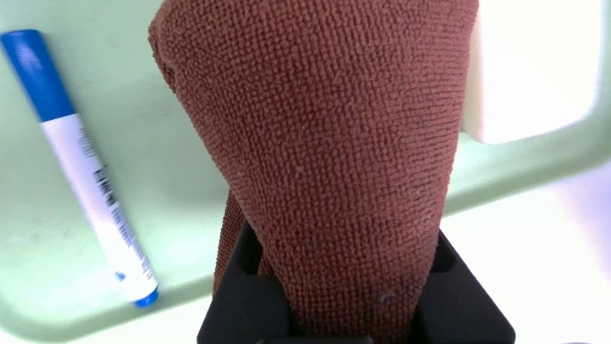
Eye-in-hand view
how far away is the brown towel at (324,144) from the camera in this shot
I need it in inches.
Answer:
2.4
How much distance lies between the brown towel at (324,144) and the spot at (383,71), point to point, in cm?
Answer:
1.7
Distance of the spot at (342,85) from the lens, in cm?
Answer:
6.1
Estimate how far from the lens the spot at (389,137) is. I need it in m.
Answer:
0.064
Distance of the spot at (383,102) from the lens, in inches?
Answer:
2.5
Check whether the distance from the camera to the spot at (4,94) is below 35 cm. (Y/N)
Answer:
Y
